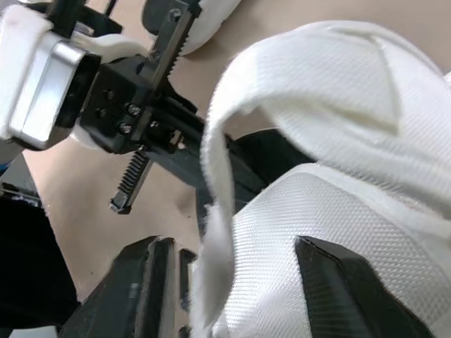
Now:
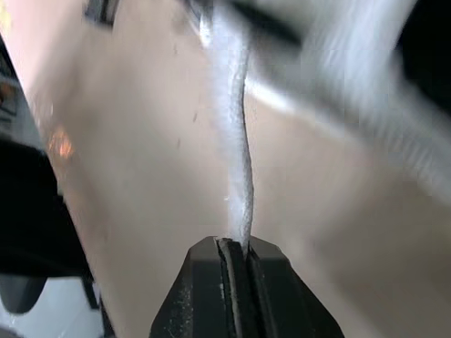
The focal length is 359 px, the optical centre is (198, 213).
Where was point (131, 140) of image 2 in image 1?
hidden
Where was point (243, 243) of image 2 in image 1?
on the gripper
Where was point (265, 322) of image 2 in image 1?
on the gripper
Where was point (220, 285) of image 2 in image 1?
on the gripper
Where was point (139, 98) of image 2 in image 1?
hidden
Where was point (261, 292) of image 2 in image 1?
on the gripper
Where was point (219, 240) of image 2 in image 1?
on the gripper
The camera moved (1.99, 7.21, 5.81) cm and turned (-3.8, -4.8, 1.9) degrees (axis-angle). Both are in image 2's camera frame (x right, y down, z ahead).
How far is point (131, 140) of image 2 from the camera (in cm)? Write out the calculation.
Match in image 1: hidden, so can't triangulate
Depth: about 20.9 cm
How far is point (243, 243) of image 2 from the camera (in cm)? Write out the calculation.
Match in image 1: it moves with the camera, so can't triangulate
Depth: about 8.7 cm
